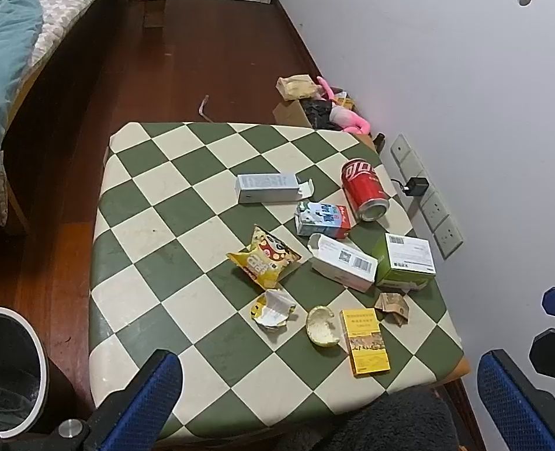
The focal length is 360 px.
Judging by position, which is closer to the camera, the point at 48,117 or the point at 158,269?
the point at 158,269

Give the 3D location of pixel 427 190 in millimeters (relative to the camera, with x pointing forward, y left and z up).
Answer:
(1026, -458, 113)

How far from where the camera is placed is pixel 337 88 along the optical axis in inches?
56.56

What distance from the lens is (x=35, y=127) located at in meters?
1.20

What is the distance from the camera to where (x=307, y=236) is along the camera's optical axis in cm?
60.2

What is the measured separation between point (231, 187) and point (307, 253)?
0.594 ft

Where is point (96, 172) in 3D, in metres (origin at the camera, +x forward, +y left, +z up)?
(1.133, 0.640, 0.189)

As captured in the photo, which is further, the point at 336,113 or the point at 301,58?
the point at 301,58

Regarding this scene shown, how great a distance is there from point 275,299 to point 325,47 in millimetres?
1585

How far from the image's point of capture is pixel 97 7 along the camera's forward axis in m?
1.95

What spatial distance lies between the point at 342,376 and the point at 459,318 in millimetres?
626

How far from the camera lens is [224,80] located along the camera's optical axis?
1629 millimetres

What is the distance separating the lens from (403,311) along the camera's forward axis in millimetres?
528

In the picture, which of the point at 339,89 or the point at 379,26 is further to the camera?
the point at 339,89

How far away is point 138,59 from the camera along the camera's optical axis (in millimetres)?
1615

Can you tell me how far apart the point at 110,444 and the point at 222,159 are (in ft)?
2.07

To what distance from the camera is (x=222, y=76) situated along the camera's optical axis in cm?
165.0

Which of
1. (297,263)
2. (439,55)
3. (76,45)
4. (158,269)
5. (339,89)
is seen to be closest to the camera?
(158,269)

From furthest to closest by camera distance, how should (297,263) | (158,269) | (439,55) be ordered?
(439,55) → (297,263) → (158,269)

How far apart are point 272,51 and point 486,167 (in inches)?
61.10

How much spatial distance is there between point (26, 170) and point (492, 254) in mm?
1530

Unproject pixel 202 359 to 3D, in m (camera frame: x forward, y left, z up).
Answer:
(0.441, 0.103, -0.173)

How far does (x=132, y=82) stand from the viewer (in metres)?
1.49
